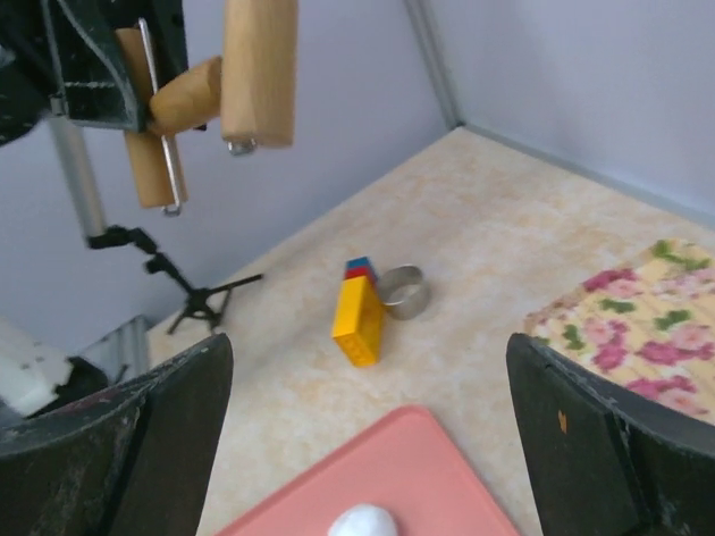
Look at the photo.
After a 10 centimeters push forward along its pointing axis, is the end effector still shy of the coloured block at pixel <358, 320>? yes
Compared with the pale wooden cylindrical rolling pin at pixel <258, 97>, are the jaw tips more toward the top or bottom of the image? bottom
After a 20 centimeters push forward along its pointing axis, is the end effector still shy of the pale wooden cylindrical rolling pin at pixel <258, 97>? no
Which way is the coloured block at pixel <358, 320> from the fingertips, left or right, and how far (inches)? left: 1.0 inches
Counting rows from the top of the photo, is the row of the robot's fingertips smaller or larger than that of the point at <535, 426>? smaller
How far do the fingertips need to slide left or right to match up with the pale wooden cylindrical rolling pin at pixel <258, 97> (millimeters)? left: 45 millimeters
